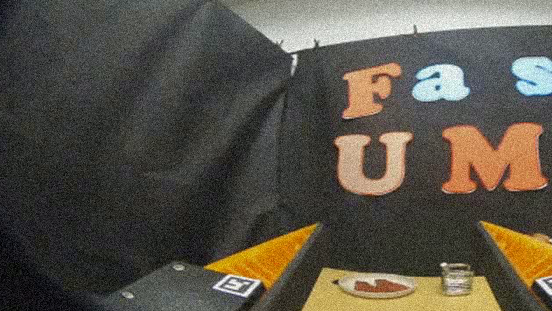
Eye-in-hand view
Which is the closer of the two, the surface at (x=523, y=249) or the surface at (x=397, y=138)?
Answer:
The surface at (x=523, y=249) is closer to the camera.
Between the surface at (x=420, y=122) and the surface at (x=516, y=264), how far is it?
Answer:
40.4 in or so.
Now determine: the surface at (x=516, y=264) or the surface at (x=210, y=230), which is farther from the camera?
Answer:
The surface at (x=210, y=230) is more distant.
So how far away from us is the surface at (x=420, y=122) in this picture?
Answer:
Somewhere near 38.4 in.
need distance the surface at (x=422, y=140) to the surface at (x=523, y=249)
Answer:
~38.8 in
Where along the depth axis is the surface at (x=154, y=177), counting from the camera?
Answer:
Close to 36.0 in.
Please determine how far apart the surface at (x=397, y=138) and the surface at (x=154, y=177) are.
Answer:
Straight line: 35.7 in.
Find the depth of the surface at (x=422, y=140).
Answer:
It's roughly 37.7 in from the lens.
